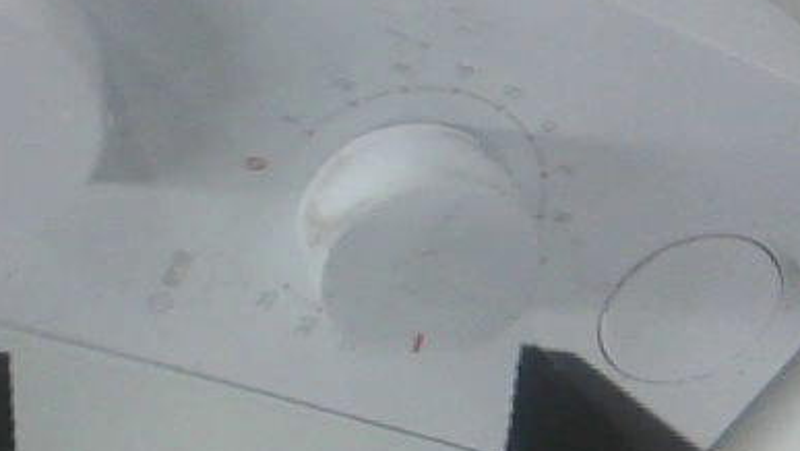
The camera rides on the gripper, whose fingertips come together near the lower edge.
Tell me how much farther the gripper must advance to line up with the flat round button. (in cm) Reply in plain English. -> The forward offset of the flat round button from the gripper's fingertips along the gripper's axis is 6.4 cm.
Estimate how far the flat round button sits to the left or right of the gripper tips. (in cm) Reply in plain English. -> Lining my fingers up with the flat round button takes a sideways move of 8.0 cm to the right.
